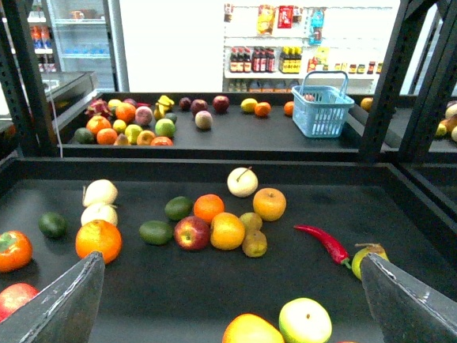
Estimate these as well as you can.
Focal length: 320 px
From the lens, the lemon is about 69.8cm away.
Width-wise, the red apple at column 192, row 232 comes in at 8.0cm.
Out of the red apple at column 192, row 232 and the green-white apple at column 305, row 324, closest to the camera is the green-white apple.
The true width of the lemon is 7.6cm.
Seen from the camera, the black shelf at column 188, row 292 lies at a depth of 62.1cm.
